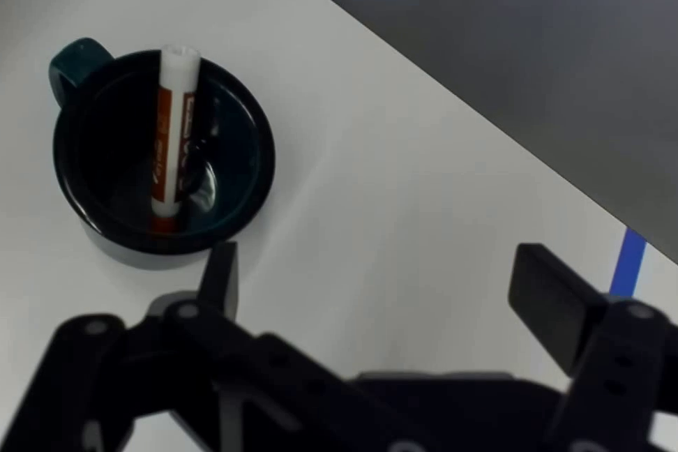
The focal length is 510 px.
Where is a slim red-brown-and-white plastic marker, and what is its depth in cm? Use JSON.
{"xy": [179, 58], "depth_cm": 24.0}
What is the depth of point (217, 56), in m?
0.367
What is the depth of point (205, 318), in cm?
11.2
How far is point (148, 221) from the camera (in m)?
0.310
